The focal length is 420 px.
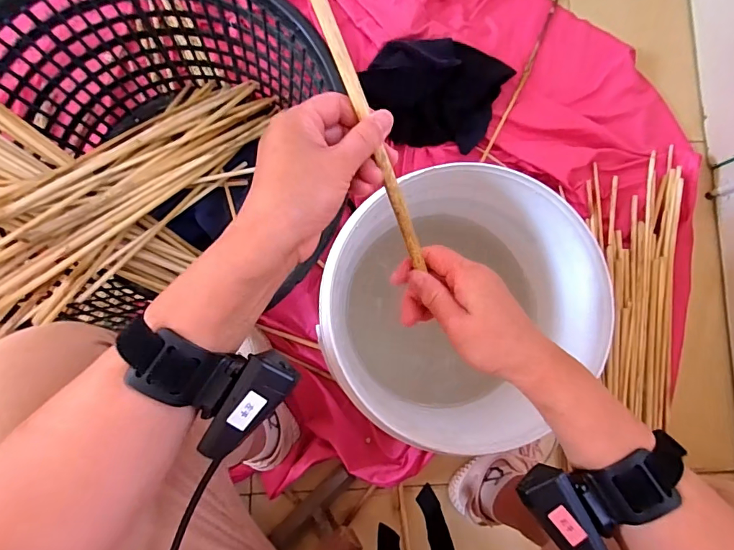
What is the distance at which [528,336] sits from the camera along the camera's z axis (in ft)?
0.937

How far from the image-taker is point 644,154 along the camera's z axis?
0.727 m

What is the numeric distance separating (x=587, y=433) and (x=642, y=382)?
518mm

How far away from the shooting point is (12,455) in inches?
9.02

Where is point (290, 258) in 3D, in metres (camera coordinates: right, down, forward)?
(-0.048, -0.010, 0.268)

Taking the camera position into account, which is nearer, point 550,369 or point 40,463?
point 40,463

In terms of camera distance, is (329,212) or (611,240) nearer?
(329,212)

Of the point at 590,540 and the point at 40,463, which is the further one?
the point at 590,540

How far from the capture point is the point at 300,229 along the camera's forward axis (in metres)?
0.257

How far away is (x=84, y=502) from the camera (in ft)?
0.766

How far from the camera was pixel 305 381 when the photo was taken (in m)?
0.692

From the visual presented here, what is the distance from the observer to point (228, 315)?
25.4 cm

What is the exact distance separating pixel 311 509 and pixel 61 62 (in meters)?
0.756

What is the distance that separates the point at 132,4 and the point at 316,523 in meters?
0.800

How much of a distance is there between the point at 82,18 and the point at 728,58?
1025 mm

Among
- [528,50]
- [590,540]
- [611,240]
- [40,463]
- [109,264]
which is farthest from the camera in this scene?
[528,50]

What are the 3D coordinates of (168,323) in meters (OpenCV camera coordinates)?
(-0.110, 0.027, 0.242)

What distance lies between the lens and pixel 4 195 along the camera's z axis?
52.1 centimetres

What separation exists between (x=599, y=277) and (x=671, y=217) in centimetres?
41.2

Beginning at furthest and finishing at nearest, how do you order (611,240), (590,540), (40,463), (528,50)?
(528,50)
(611,240)
(590,540)
(40,463)

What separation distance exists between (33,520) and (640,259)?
2.641 ft

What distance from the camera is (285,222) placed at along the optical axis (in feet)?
0.820

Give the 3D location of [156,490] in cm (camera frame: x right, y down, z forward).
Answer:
(-15.2, 15.7, 31.4)
